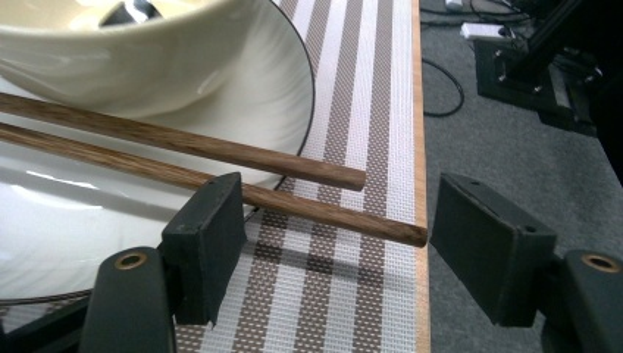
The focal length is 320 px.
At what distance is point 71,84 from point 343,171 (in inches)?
3.60

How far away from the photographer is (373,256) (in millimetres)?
142

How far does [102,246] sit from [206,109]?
75mm

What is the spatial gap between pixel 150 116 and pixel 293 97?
66 millimetres

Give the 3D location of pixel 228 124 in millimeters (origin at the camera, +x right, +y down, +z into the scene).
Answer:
(-40, -25, 154)

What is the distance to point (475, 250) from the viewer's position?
7.8 cm

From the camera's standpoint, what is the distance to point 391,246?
0.478ft

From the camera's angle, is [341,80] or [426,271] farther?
[341,80]

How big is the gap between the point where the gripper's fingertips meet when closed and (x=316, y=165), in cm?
1.2

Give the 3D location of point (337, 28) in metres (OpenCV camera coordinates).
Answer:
(0.018, -0.099, 0.214)

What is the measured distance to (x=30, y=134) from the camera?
0.123 meters

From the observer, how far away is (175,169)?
102 millimetres

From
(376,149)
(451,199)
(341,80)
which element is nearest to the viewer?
(451,199)

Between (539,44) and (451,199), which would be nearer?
(451,199)

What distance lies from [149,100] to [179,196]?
4.0 cm

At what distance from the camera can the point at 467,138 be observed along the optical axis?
3.405 feet

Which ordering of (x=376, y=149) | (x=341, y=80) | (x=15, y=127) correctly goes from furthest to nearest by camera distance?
(x=341, y=80) → (x=376, y=149) → (x=15, y=127)

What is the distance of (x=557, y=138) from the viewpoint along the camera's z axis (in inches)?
43.42

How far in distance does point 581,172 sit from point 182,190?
1310 millimetres

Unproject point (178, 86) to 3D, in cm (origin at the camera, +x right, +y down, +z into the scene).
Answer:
(-4.8, -3.3, 11.6)

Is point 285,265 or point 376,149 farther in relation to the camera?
point 376,149

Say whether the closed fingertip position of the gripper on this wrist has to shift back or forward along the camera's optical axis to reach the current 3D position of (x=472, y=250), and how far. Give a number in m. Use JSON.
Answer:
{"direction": "back", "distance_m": 0.034}

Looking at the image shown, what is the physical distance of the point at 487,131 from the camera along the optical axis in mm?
1066

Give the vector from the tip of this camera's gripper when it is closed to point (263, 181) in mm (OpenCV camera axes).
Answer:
(-28, -4, 16)

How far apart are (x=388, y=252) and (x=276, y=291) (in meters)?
0.052

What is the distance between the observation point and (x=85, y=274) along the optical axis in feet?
0.339

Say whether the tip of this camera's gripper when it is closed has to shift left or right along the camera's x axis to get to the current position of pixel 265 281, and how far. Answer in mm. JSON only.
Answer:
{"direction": "left", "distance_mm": 27}
